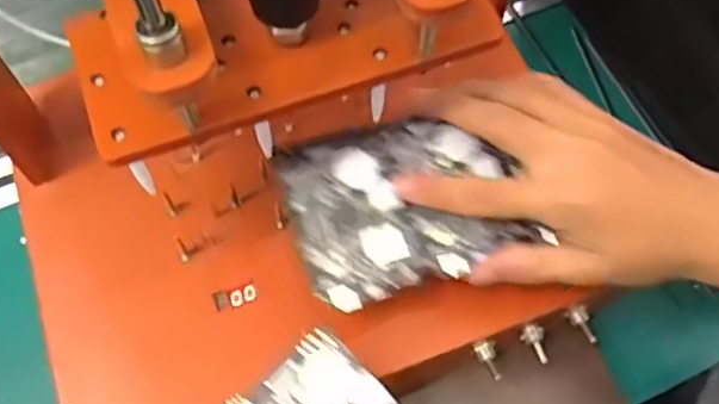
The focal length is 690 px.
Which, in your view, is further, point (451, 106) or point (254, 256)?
point (254, 256)

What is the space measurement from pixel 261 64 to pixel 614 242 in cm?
18.0

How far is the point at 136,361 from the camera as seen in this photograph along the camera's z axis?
0.359 meters

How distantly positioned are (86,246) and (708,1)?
412mm

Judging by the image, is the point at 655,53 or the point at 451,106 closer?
the point at 451,106

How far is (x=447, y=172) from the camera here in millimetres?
351

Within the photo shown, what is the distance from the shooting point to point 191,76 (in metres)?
0.234

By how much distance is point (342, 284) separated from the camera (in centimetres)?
31.9

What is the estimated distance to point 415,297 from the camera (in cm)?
39.4

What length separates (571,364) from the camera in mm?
428

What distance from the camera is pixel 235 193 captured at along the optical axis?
39.6 cm

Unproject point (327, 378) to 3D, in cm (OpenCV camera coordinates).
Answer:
(-1.4, 7.9, 30.7)

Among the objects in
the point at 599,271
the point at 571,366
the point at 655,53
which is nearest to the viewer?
the point at 599,271

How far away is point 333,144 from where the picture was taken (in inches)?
13.59

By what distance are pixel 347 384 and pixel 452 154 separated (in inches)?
5.00

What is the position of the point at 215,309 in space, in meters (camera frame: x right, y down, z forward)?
(-0.079, 0.058, 0.374)

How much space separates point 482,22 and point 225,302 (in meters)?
0.199

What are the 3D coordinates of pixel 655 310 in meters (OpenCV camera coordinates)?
(0.193, 0.071, 0.447)

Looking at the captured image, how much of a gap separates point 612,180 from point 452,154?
0.261ft

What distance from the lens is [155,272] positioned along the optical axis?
0.380 m

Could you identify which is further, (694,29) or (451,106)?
(694,29)

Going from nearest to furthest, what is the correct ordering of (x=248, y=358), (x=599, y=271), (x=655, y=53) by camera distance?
(x=599, y=271) < (x=248, y=358) < (x=655, y=53)

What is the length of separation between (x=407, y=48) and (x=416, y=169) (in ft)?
0.239
